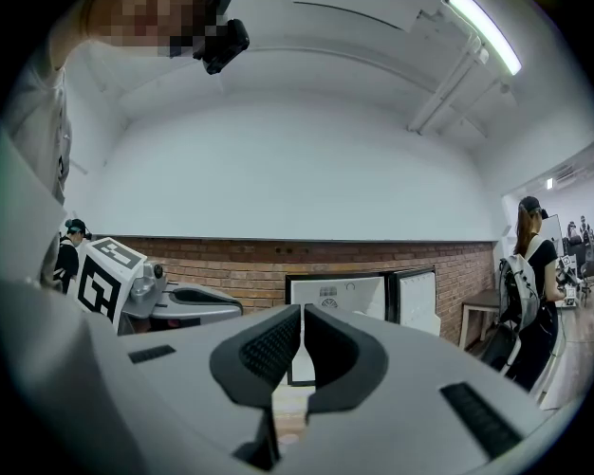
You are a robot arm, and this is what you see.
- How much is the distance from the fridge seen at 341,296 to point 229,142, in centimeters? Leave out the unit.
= 129.7
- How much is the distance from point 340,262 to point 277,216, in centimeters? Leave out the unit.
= 51.6
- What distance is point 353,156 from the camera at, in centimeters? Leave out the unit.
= 97.6
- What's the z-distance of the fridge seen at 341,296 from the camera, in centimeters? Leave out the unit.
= 69.2
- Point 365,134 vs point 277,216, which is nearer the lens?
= point 277,216
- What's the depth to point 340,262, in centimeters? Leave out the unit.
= 94.7
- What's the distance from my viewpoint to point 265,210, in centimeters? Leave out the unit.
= 84.1
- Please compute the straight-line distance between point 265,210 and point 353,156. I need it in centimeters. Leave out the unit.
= 79.3
